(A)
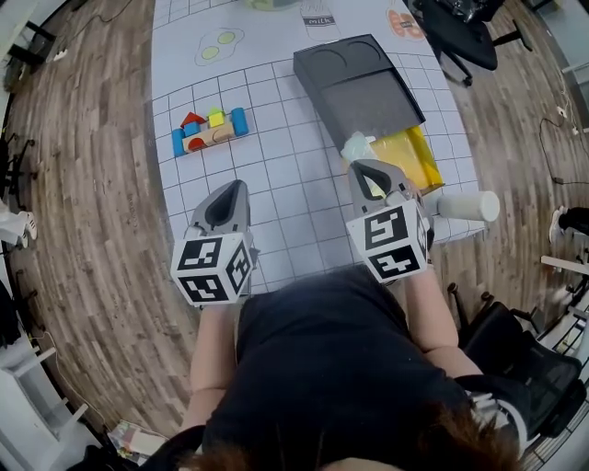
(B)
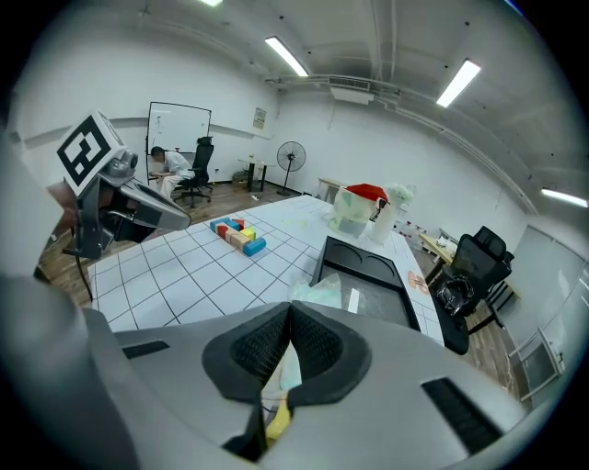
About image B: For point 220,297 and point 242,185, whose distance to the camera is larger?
point 242,185
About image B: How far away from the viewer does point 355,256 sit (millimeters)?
324
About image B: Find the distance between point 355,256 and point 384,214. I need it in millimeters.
392
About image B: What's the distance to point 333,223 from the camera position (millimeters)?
615
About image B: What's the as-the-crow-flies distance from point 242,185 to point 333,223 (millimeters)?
3539
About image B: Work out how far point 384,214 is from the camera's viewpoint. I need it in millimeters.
569
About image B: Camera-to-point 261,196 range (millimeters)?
3278
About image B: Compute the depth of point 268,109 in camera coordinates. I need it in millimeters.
3291
